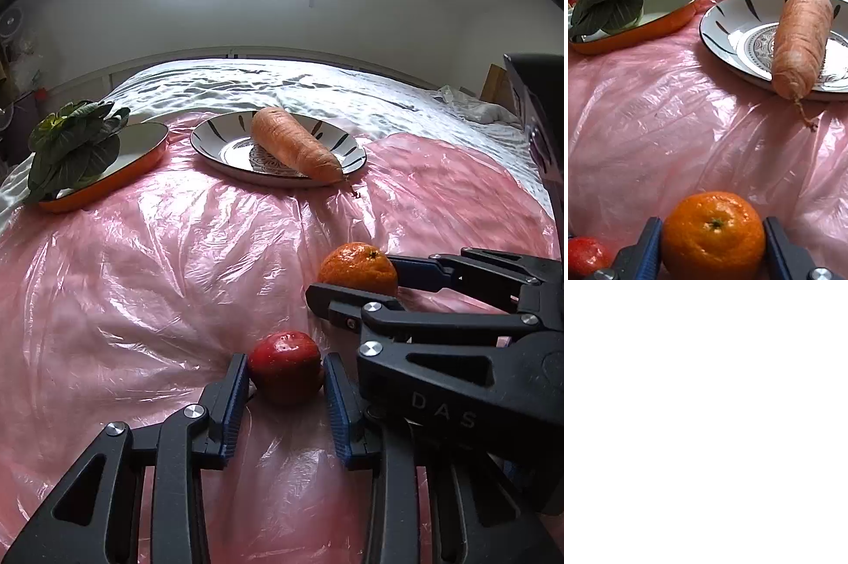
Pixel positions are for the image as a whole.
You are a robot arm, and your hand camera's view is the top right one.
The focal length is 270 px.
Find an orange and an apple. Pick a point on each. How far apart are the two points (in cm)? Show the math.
Orange: pixel (713, 243), depth ≈ 9.3 cm
Apple: pixel (582, 259), depth ≈ 10.1 cm
Offset in the image plane ≈ 5.9 cm
Depth offset = 10.1 − 9.3 = 0.8 cm
Straight-line distance = √(offset in the image plane² + depth offset²) = √(5.9² + 0.8²) = 6.0 cm
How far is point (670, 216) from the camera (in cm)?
10.6
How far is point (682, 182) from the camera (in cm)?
13.5
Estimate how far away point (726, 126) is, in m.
0.158
